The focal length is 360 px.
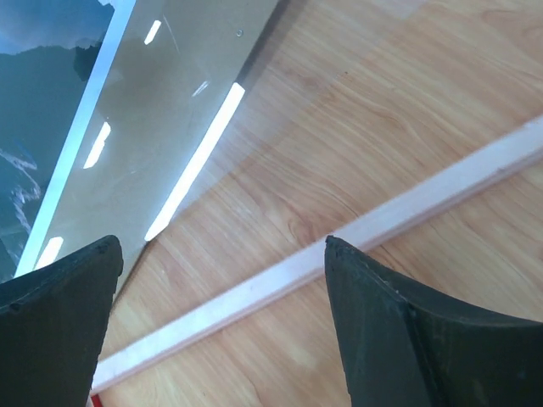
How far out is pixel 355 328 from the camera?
112 millimetres

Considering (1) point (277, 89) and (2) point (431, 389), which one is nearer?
(2) point (431, 389)

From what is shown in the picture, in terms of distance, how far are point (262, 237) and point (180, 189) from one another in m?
0.075

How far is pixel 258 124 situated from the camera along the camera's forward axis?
27.1 centimetres

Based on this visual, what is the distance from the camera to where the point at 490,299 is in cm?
22.4

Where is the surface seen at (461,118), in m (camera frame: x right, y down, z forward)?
(0.114, -0.052, 0.233)

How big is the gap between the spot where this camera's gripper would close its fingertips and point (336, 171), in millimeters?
130

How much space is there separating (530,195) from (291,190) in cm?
13.9

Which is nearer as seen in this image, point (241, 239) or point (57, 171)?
point (241, 239)

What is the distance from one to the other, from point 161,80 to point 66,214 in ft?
0.480

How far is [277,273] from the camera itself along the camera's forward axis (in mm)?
258

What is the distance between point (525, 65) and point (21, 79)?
15.14 inches

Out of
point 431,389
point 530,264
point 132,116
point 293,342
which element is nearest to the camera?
point 431,389

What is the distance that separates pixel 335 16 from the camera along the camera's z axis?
0.845 ft

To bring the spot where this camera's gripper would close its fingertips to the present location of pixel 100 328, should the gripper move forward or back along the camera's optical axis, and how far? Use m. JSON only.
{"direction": "back", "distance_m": 0.026}

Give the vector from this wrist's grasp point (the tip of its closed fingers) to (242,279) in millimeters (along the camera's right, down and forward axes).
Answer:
(-1, 39, 122)

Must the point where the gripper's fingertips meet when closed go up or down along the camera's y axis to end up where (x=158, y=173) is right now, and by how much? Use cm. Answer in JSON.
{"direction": "up", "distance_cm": 4.1}

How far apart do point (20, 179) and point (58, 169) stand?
0.157 ft

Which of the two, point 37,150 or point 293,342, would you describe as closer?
point 293,342

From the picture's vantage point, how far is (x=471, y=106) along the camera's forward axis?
0.231 metres

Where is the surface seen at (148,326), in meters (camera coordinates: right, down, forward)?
(-0.102, 0.102, 0.292)

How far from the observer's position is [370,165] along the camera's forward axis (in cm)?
24.7

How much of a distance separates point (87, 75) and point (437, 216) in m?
0.285

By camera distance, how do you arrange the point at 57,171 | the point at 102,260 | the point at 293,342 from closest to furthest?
the point at 102,260 → the point at 293,342 → the point at 57,171

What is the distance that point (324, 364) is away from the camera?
25.0cm

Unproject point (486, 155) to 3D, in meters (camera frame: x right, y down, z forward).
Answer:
(0.123, -0.028, 0.221)

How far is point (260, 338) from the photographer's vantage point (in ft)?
0.866
